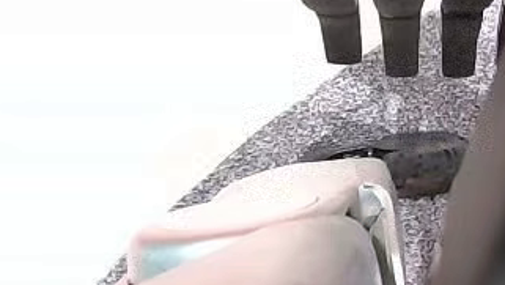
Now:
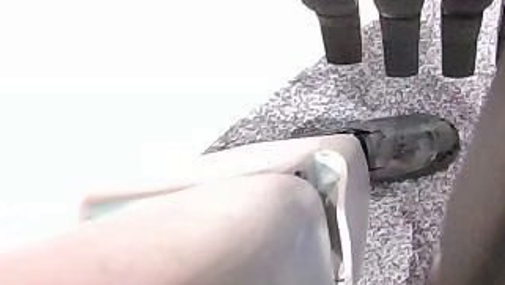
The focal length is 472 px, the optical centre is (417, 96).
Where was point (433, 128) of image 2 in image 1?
[451, 147]
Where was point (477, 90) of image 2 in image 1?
hidden
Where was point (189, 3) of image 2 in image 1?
[209, 12]
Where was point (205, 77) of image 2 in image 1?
[223, 88]
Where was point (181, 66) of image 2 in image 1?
[200, 76]
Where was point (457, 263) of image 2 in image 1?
on the gripper
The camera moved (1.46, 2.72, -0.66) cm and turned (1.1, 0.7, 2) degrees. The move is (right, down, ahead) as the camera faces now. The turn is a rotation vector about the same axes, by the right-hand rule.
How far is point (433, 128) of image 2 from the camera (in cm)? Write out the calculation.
In image 1: (451, 147)
Lens distortion: small
Corrected for the turn = (451, 147) rotated by (-1.1, -0.7, -2) degrees = (447, 155)
Shift in y = 155 − 128 = 27 px
Pixels from centre = 155 − 96 = 59 px
Depth = (focal length × move down − pixels from centre × move ahead) ÷ shift = (472 × 2.72 − 59 × (-0.66)) ÷ 27 = (1283.84 − (-38.94)) ÷ 27 = 1322.78 ÷ 27 = 49.0 cm
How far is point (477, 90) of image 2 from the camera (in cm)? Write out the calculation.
In image 1: hidden, so can't triangulate
Depth by eye ≈ 52.0 cm
